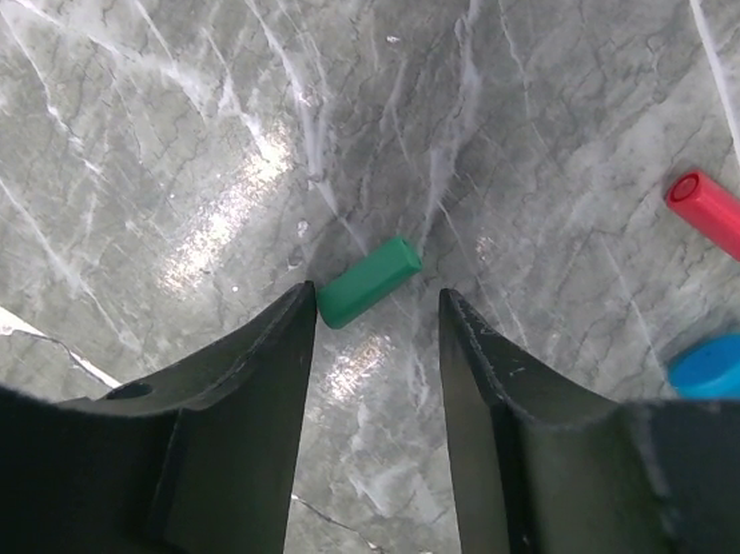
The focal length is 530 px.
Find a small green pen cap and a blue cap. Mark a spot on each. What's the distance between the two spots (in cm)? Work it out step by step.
Small green pen cap: pixel (378, 274), depth ~ 14.5 cm
Blue cap: pixel (725, 367), depth ~ 14.8 cm
Difference in the image plane ~ 10.3 cm
Depth difference = 14.8 - 14.5 = 0.3 cm
Straight-line distance = sqrt(difference in the image plane**2 + depth difference**2) = sqrt(10.3**2 + 0.3**2) = 10.3 cm
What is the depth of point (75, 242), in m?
0.148
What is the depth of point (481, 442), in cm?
7.5
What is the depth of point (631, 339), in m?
0.161
